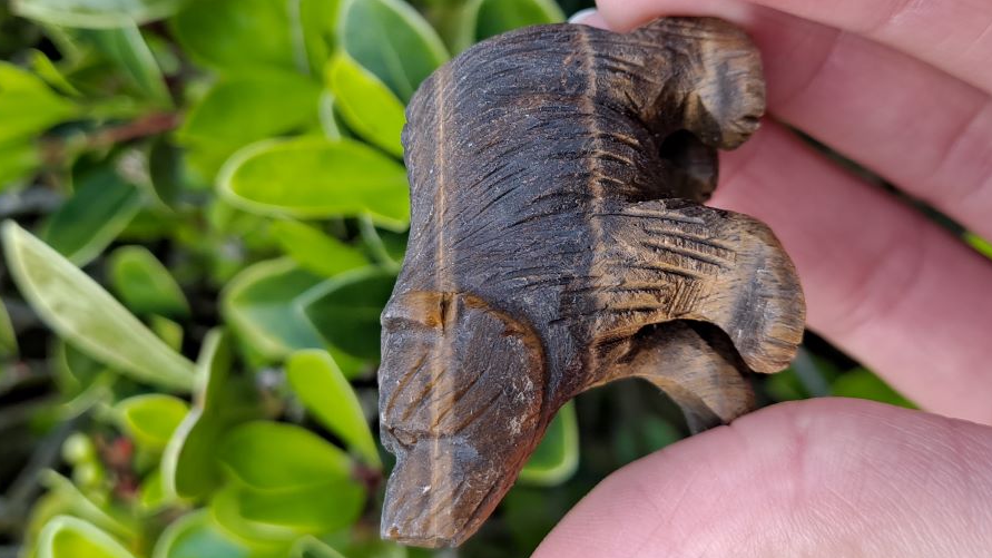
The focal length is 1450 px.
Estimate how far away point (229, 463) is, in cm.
16.7
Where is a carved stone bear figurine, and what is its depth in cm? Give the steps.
Location: (571, 254)
Edges: (402, 539), (705, 22)
Apparent span = sqrt((705 - 402)^2 + (539 - 22)^2) = 599 px
Real span: about 5.6 cm
Depth = focal length * real span / apparent span = 1450 * 5.6 / 599 = 13.6 cm
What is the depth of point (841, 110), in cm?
17.5
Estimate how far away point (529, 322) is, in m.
0.133
